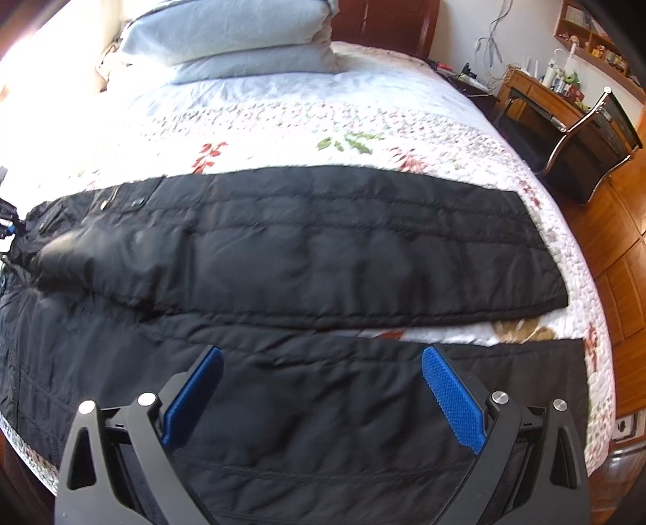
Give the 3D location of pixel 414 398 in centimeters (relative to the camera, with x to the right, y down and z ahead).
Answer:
(6.5, 8.7, 15.1)

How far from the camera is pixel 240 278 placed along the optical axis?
191 mm

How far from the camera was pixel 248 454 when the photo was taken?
0.129 m

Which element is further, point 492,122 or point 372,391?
point 492,122

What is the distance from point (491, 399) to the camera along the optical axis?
0.208ft

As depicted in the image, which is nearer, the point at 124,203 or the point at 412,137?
the point at 124,203

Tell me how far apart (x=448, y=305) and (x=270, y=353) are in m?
0.147

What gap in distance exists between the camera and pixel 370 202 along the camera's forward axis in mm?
241

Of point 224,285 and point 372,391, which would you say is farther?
point 224,285

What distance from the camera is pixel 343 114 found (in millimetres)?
398

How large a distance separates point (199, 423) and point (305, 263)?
0.149 metres

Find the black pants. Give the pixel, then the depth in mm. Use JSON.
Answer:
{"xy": [307, 242], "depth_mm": 211}

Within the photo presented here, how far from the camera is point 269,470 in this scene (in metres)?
0.125

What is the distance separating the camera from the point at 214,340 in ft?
0.531

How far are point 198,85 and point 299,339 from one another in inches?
32.09

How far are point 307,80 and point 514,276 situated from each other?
0.679 m

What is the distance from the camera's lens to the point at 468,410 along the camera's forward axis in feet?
0.219

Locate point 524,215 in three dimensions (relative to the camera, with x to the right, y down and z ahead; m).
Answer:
(0.286, -0.085, 0.256)
